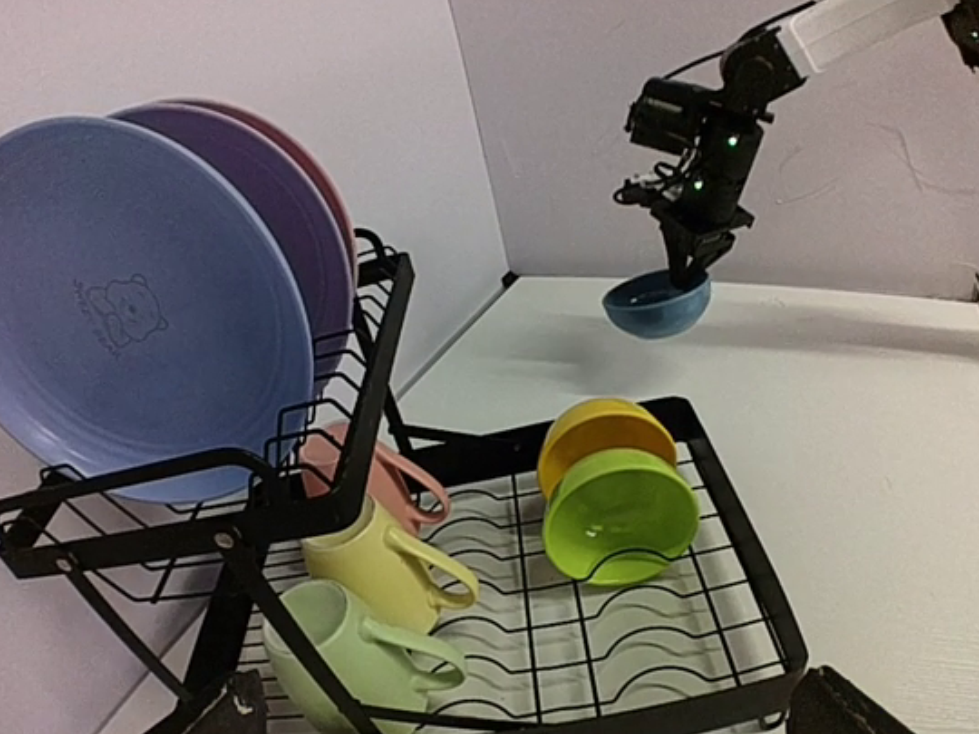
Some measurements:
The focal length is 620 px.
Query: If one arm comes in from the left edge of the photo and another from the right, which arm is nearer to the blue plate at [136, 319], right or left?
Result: Left.
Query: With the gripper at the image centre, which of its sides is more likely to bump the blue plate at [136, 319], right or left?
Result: Left.
